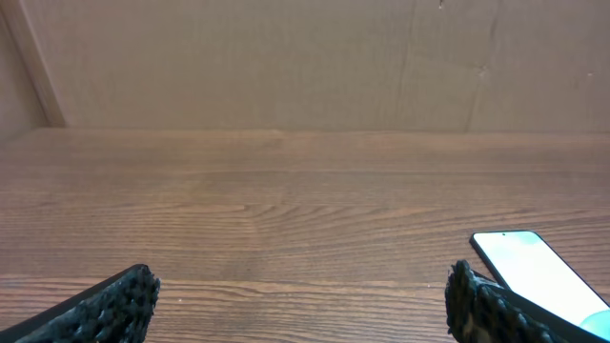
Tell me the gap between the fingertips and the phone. Around 31.0 centimeters to the phone.
